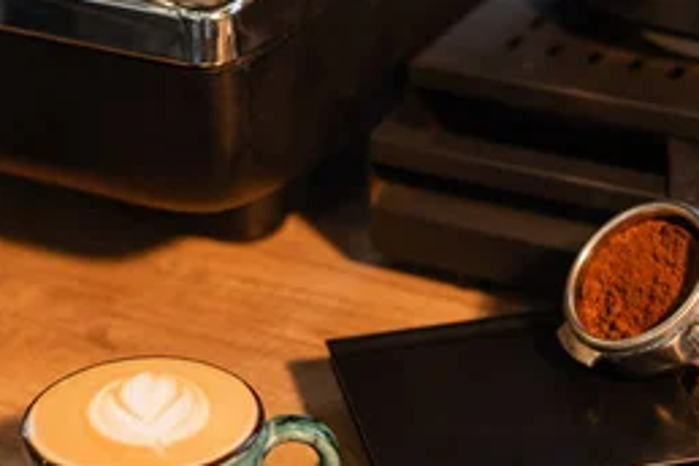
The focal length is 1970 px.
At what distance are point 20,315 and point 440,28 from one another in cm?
26

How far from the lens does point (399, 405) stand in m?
0.79

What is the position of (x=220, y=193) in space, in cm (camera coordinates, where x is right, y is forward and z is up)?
(-6, 84, 2)

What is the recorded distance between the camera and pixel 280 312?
35.2 inches

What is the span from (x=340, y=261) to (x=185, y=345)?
0.10 m

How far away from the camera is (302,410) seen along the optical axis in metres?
0.82

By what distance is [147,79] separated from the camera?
0.81 meters

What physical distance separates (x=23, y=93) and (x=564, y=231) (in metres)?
0.25

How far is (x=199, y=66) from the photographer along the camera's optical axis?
80cm

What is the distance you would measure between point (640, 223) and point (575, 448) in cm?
11

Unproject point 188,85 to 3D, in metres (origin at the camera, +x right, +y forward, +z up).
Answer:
(-0.07, 0.81, 0.06)

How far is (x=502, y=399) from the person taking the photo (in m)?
0.80

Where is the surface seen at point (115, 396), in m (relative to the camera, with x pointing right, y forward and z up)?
(-0.09, 0.73, -0.06)

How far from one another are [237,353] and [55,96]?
0.14 m

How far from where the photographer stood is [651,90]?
867 millimetres

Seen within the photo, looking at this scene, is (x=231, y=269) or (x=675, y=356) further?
(x=231, y=269)

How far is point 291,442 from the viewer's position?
0.78 meters

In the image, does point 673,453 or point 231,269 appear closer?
point 673,453

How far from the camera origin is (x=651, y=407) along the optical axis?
2.57ft

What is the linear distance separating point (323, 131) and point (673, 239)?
18cm
